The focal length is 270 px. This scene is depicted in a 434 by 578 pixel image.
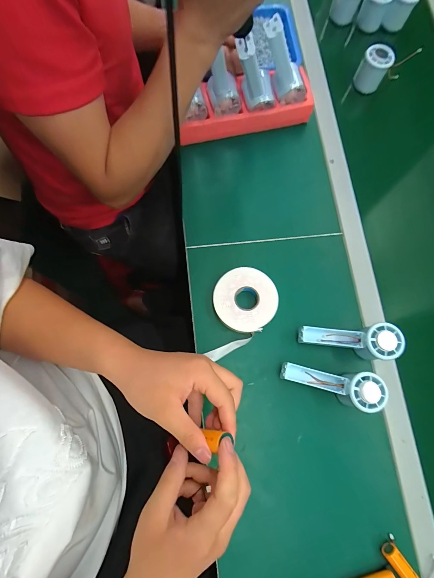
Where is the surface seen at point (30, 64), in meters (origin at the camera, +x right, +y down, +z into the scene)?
(-0.187, -0.224, 0.304)

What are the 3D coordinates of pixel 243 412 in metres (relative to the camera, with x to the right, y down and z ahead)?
(0.045, 0.202, 0.419)

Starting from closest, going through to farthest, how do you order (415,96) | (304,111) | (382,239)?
(304,111) < (415,96) < (382,239)

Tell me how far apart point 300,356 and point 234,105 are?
1.605ft

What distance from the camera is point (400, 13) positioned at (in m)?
0.680

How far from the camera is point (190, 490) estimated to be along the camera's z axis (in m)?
0.281

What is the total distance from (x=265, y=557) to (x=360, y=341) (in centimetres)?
36.2

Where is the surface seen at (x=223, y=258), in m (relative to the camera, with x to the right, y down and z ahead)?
(0.013, -0.053, 0.510)

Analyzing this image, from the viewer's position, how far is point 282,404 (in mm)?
425

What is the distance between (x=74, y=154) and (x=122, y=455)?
44.5cm

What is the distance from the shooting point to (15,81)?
308mm

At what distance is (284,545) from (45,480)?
352mm

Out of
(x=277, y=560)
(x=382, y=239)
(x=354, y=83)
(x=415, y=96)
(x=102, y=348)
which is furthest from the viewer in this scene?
(x=382, y=239)

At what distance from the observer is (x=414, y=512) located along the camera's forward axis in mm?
374

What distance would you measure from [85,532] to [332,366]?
431mm

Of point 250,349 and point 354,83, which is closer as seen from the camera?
point 250,349

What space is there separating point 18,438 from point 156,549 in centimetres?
16.9

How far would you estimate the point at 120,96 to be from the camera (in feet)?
1.502

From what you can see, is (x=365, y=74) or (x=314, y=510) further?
(x=365, y=74)

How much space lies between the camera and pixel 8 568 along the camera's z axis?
260mm

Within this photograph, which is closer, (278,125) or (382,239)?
(278,125)

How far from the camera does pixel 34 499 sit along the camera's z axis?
0.283 metres

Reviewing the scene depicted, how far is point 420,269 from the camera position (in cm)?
110.3
